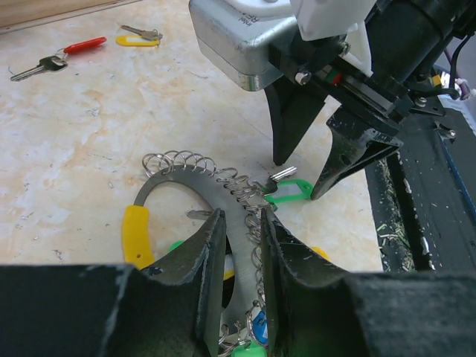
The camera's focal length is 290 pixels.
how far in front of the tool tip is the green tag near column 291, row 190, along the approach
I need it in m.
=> 0.075 meters.
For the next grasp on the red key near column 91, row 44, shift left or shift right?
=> Left.
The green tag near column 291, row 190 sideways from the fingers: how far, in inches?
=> 1.6 inches to the right.
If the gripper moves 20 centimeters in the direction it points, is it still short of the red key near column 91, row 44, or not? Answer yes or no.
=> Yes.
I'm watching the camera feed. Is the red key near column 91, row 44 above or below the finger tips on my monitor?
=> Above.
